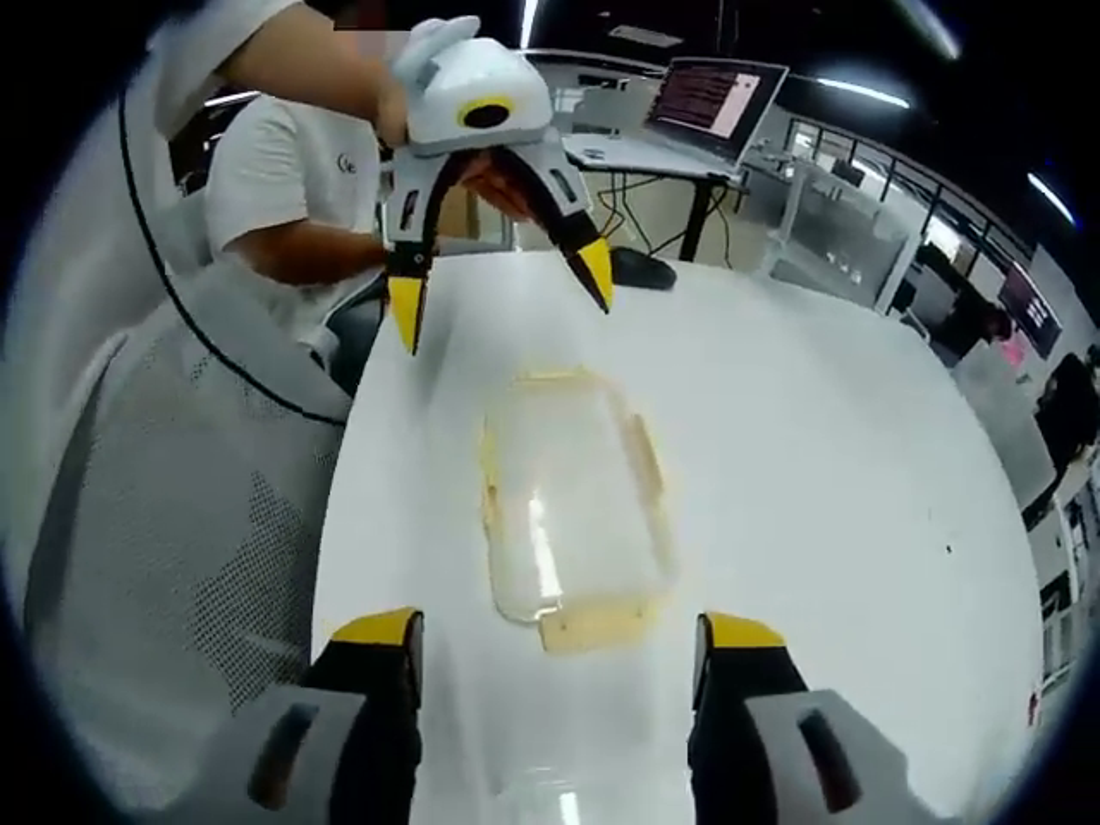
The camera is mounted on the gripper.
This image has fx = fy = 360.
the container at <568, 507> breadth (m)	0.116
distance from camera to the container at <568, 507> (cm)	22.5
